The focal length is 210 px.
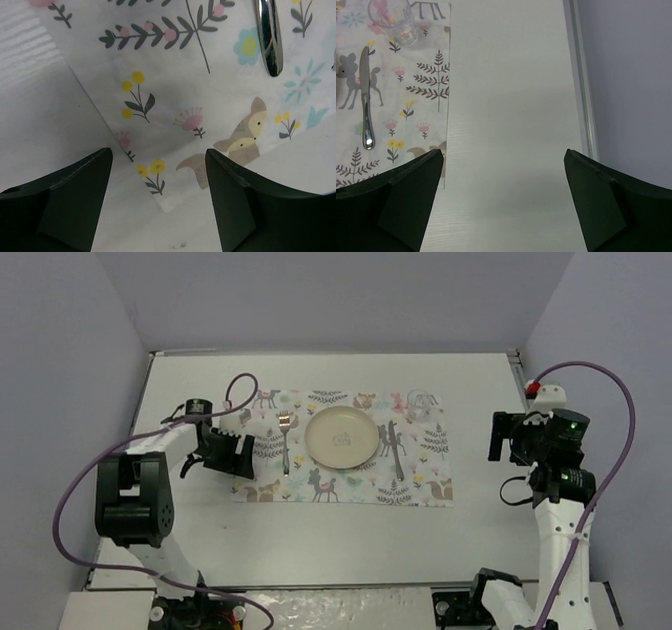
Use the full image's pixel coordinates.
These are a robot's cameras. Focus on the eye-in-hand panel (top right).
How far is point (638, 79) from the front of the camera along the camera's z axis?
33.0 cm

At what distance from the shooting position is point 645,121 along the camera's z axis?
0.322 meters

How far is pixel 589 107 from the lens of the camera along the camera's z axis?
409mm

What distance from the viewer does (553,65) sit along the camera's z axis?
15.96 inches

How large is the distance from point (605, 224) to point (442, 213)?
0.307 metres

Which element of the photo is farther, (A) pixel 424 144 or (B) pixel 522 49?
(B) pixel 522 49

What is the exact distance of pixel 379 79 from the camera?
36.5 centimetres

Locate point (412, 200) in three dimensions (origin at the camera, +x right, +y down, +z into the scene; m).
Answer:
(-0.045, 0.038, 0.103)

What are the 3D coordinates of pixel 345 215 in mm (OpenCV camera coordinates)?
(-46, 27, 61)

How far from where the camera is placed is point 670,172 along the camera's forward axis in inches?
11.22

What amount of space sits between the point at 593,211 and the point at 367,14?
18.94 inches

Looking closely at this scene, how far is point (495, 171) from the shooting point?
1.181ft

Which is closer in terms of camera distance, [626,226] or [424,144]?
[626,226]

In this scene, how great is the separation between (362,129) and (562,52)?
39.5 centimetres

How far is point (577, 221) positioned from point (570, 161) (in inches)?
11.02

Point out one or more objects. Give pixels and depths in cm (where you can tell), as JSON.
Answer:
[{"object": "knife", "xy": [366, 100], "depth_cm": 35.7}, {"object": "raised rail", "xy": [578, 79], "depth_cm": 41.1}, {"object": "glass", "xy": [391, 15]}]

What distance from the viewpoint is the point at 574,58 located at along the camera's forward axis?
0.416 meters
